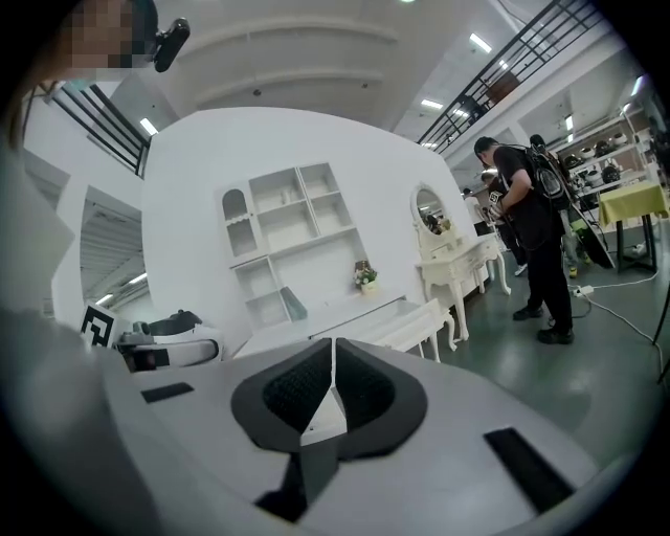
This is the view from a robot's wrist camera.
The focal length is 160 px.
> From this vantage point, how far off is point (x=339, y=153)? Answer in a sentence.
Point (x=339, y=153) sits about 1.47 m away.
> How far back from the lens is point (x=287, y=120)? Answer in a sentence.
Point (x=287, y=120) sits about 1.40 m away.
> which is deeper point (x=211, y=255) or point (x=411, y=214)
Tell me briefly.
Point (x=411, y=214), I'd say.
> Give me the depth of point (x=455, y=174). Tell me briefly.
Close to 3.49 m.
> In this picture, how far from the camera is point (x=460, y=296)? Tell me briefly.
Approximately 1.13 m.
